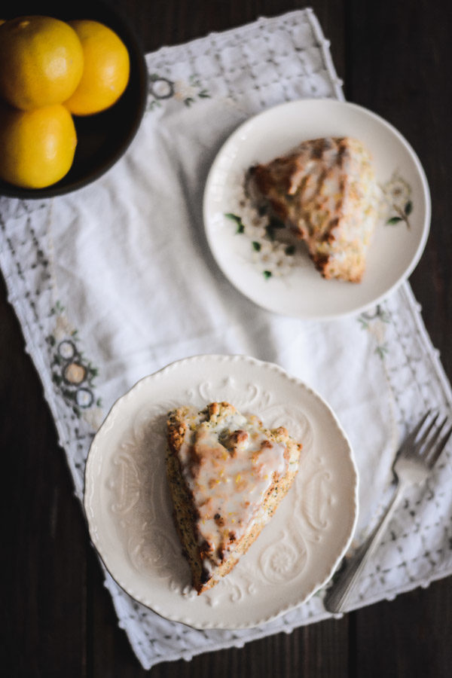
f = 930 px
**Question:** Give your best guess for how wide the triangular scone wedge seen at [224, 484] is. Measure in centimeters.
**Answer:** 7.7 centimeters

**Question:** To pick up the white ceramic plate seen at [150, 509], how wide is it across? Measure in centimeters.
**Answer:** My estimate is 18.7 centimeters.

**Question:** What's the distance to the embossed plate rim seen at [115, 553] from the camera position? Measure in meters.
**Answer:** The embossed plate rim seen at [115, 553] sits about 0.630 meters away.

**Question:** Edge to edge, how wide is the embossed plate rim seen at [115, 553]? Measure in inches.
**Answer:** 7.3 inches wide.

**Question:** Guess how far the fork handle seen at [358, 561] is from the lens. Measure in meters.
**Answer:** The depth is 0.703 meters.

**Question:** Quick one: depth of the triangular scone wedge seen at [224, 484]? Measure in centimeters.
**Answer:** Roughly 60.3 centimeters from the viewpoint.

